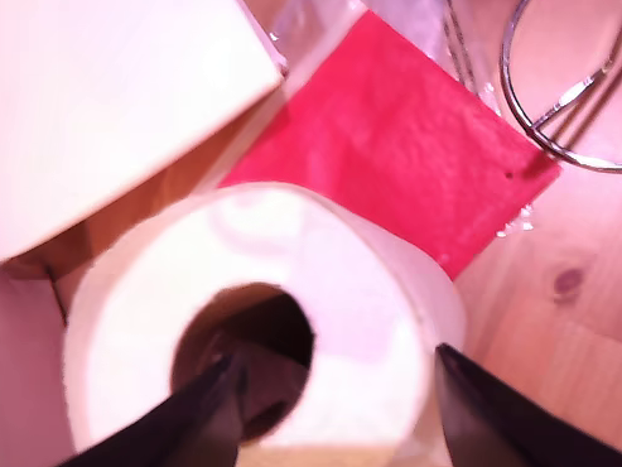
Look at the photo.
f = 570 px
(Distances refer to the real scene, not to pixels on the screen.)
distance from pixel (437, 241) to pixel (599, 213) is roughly four inches
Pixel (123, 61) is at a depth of thirteen inches.
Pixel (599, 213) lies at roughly thirteen inches from the camera.
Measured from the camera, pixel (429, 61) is fourteen inches away.
